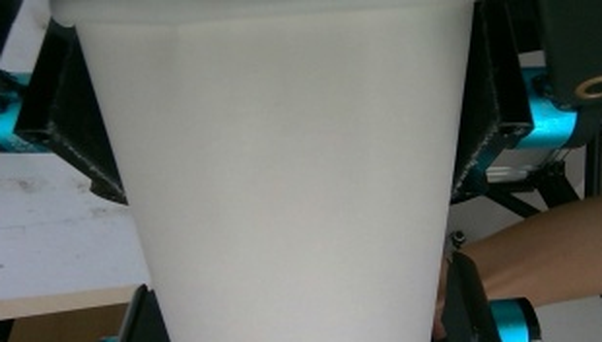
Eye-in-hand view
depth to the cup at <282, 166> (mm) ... 84
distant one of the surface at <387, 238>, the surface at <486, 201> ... surface at <486, 201>
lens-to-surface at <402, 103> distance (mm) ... 80
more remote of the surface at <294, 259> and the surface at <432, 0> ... surface at <294, 259>
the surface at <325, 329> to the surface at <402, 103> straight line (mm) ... 54
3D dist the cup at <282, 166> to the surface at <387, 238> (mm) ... 28
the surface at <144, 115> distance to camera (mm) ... 83
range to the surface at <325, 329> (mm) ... 98
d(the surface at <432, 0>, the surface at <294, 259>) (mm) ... 58
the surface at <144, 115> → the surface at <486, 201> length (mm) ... 1971
